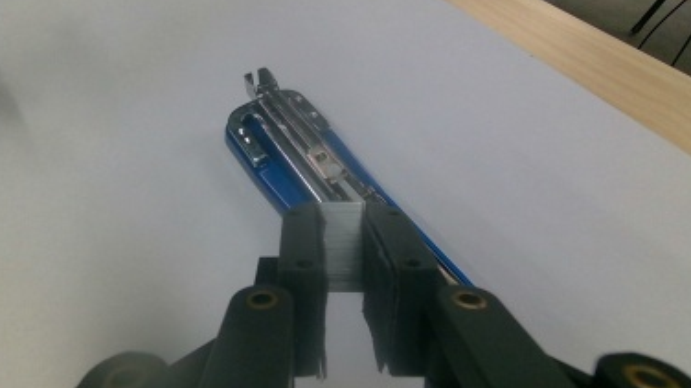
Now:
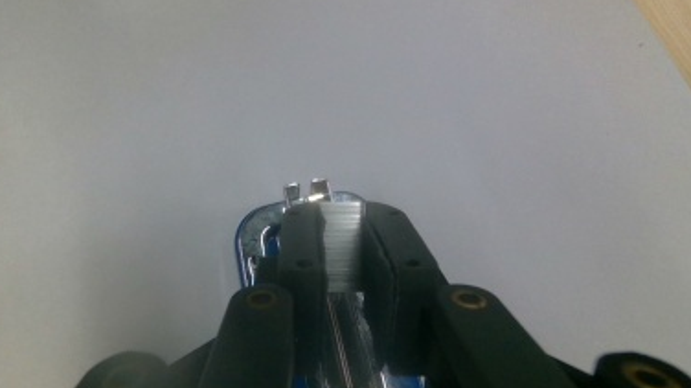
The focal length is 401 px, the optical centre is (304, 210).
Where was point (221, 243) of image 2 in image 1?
[218, 144]
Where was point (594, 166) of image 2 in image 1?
[418, 50]
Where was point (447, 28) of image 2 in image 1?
[312, 15]
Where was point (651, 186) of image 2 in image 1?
[451, 49]
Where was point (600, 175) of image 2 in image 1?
[422, 53]
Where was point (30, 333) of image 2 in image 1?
[113, 223]
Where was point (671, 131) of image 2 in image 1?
[452, 24]
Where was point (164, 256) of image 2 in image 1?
[185, 161]
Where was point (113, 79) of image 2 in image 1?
[118, 92]
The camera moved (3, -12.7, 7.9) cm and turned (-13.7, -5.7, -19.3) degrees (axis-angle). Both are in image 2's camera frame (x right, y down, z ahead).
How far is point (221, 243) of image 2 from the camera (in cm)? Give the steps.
Match in image 1: (218, 144)
Lens distortion: small
Without the rotation = (218, 144) rotated by (13.7, 5.7, 19.3) degrees = (298, 22)
Disparity in y = 22 − 243 = -221 px
Pixels from centre = 22 − 210 = -188 px
Depth = (focal length × move down − pixels from centre × move ahead) ÷ disparity = (401 × (-12.7) − (-188) × 7.9) ÷ (-221) = (-5092.7 − (-1485.2)) ÷ (-221) = -3607.5 ÷ (-221) = 16.3 cm
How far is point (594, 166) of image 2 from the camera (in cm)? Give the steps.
Match in image 1: (418, 50)
Lens distortion: small
Without the rotation = (418, 50) rotated by (13.7, 5.7, 19.3) degrees = (553, -18)
Disparity in y = -18 − 166 = -184 px
Pixels from centre = -18 − 210 = -228 px
Depth = (focal length × move down − pixels from centre × move ahead) ÷ disparity = (401 × (-12.7) − (-228) × 7.9) ÷ (-184) = (-5092.7 − (-1801.2)) ÷ (-184) = -3291.5 ÷ (-184) = 17.9 cm
